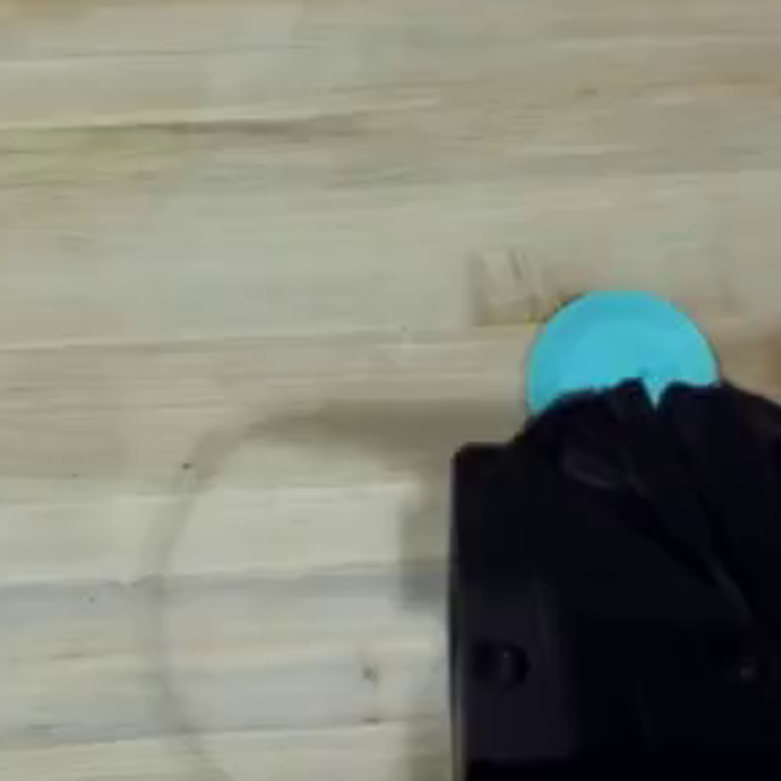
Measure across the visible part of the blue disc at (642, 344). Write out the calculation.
Actual size ≈ 10.7 cm
Opposite edges: (530, 357), (704, 337)
Apparent size = √((704 − 530)² + (357 − 337)²) = 175 px
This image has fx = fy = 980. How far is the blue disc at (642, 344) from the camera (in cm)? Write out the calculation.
Distance from the camera = focal length × actual size ÷ apparent size = 980 × 10.7 ÷ 175 = 59.9 cm
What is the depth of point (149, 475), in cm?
58.4
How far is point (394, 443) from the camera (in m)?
0.591
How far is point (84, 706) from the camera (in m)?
0.566
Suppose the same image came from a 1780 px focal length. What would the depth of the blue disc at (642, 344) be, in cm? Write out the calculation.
Distance from the camera = focal length × actual size ÷ apparent size = 1780 × 10.7 ÷ 175 = 108.8 cm
